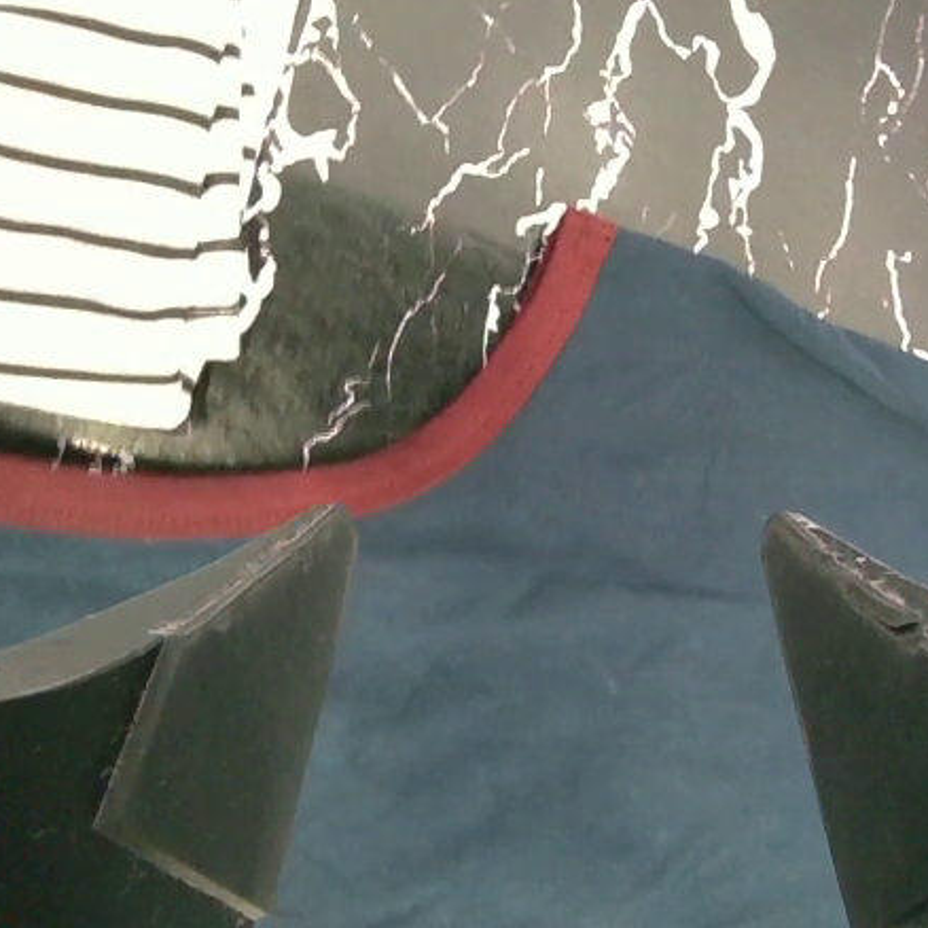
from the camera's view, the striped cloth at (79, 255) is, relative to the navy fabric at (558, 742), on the left.
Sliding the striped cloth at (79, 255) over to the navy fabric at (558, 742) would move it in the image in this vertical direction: down.
